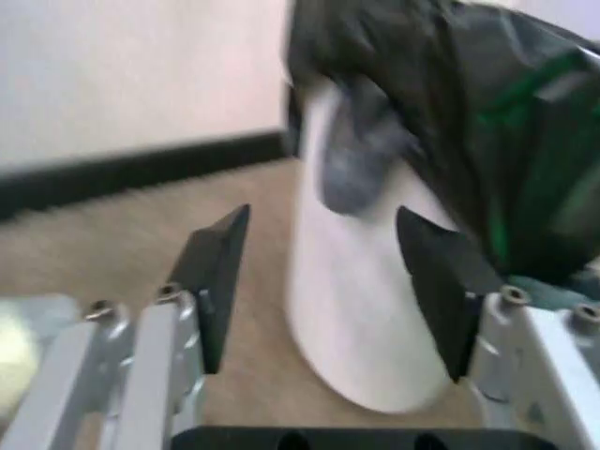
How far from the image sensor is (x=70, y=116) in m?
0.378

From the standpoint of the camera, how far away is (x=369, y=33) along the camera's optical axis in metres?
0.174

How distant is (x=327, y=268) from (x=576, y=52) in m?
0.192

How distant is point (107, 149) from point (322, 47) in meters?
0.360

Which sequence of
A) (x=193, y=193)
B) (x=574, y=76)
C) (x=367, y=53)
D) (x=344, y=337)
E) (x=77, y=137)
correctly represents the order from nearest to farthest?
(x=574, y=76)
(x=367, y=53)
(x=344, y=337)
(x=77, y=137)
(x=193, y=193)

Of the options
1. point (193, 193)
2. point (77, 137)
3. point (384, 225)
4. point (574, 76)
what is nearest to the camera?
point (574, 76)

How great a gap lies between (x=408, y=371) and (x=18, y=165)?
48.2cm

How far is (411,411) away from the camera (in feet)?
1.090

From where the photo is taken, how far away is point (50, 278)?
0.345m

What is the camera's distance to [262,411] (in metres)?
0.300

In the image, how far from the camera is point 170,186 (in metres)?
0.496

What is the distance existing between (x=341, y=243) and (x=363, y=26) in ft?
0.407

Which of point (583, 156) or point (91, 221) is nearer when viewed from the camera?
point (583, 156)

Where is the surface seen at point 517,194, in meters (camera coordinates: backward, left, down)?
(-0.152, -0.112, -0.013)

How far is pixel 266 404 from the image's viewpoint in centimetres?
30.5

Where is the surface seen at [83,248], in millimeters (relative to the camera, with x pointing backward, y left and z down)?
(-381, 272, 19)

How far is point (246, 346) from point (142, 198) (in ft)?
0.837

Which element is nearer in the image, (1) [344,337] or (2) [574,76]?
(2) [574,76]

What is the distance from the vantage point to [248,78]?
0.509m

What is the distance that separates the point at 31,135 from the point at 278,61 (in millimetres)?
360

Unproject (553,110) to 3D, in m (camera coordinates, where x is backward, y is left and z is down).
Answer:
(-0.135, -0.115, -0.040)

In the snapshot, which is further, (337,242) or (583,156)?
(337,242)

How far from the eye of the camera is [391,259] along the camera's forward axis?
230 mm
